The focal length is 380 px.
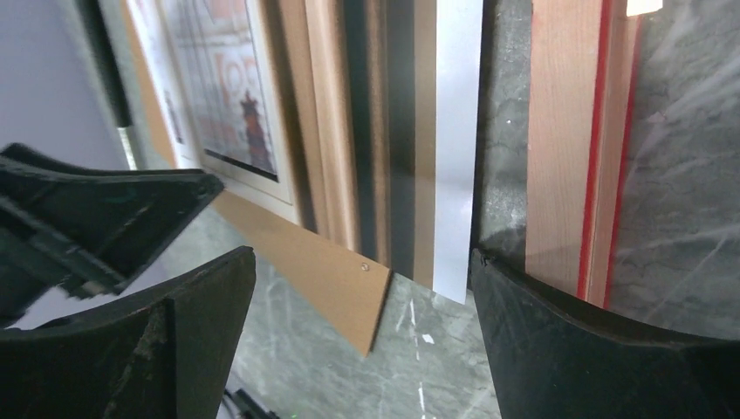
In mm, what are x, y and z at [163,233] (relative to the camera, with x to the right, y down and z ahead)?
(-129, 15, 227)

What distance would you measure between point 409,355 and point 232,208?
0.178 meters

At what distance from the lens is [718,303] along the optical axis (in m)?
0.102

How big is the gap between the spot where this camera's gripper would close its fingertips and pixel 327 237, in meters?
0.071

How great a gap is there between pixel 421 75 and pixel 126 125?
0.398m

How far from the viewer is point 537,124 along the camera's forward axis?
108 mm

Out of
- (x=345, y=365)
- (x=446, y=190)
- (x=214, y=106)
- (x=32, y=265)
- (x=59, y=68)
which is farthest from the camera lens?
(x=59, y=68)

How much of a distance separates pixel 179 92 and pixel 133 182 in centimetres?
10.2

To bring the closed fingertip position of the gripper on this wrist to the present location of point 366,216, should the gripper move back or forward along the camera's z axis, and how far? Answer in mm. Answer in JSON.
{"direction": "forward", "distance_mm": 36}

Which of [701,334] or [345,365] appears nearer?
[701,334]

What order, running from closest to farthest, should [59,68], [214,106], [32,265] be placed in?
1. [32,265]
2. [214,106]
3. [59,68]

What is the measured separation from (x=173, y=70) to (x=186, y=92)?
0.065 feet

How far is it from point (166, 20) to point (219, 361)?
9.59 inches

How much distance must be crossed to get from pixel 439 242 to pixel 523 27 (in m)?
0.084

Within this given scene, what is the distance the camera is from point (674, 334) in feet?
0.229

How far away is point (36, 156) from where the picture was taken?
0.800 ft

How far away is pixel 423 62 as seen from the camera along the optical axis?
132 millimetres

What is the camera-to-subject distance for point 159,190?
222 millimetres

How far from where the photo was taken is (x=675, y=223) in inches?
3.99

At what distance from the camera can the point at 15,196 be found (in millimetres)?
186

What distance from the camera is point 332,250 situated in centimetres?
21.8

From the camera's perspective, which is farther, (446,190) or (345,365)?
(345,365)

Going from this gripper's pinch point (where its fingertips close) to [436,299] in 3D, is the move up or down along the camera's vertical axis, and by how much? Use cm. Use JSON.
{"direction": "down", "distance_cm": 2.5}

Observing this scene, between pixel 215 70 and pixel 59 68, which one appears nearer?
pixel 215 70

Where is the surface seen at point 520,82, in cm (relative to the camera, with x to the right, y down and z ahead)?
(4.4, -3.8, 11.5)

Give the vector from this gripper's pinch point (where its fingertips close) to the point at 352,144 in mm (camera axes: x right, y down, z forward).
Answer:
(-5, -47, 23)

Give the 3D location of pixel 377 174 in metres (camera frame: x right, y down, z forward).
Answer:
(0.000, -0.015, 0.169)
